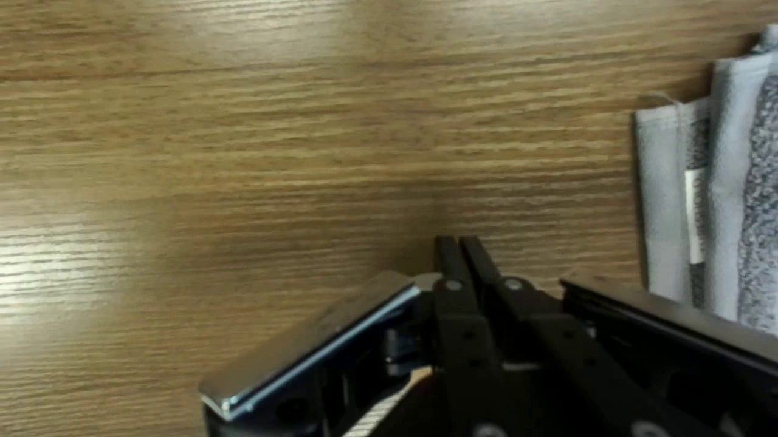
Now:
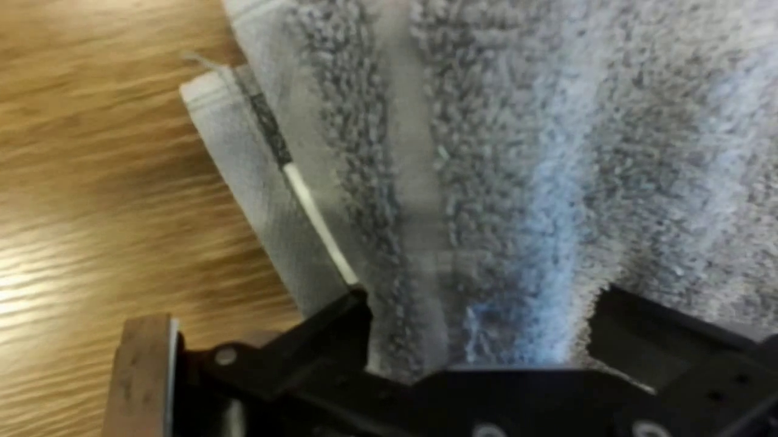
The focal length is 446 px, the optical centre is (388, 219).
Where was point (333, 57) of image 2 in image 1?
out of view
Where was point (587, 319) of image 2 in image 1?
on the gripper
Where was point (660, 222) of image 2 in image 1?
out of view
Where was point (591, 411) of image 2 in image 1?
on the gripper
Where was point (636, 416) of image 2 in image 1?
on the gripper
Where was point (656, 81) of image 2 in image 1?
out of view
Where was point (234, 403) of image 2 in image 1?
on the gripper
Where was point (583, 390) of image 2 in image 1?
on the gripper
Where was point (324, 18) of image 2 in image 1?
out of view
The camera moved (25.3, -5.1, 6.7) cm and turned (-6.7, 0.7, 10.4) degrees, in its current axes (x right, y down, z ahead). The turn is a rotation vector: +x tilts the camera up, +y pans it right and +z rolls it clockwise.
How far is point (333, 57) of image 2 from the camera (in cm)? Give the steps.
Same point in image 1: out of view, so can't triangulate
Depth: about 11.4 cm
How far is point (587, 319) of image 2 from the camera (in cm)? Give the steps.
Same point in image 1: it moves with the camera, so can't triangulate
Depth: about 10.3 cm
